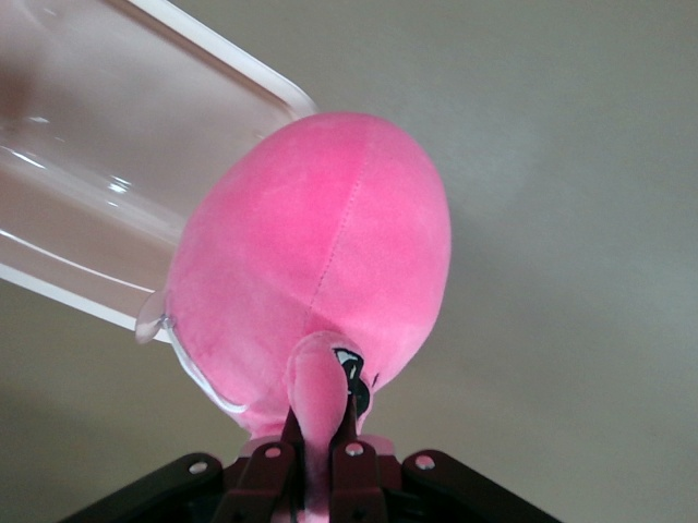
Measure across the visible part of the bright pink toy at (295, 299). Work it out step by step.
True size ≈ 15.7 cm
Edge pixels: (230, 414), (394, 127)
Size in pixels = √((394 − 230)² + (414 − 127)²) = 331 px
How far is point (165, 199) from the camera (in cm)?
45.0
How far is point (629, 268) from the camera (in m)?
0.558
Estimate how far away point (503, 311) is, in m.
0.560
